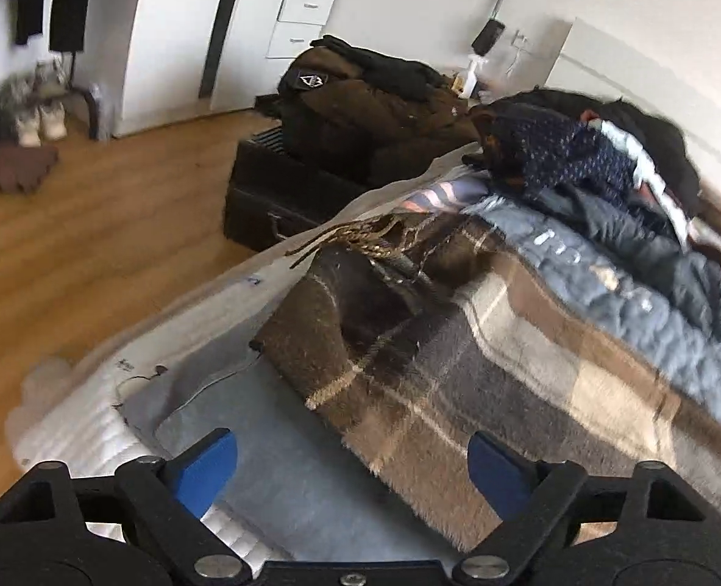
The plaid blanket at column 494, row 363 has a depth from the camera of 33.1 centimeters.
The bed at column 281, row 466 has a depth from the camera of 22.2 centimeters.
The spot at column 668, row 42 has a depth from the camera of 135.3 centimeters.
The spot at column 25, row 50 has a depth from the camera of 111.1 centimeters.
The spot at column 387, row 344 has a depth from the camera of 28.2 centimeters.
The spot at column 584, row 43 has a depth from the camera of 150.4 centimeters.
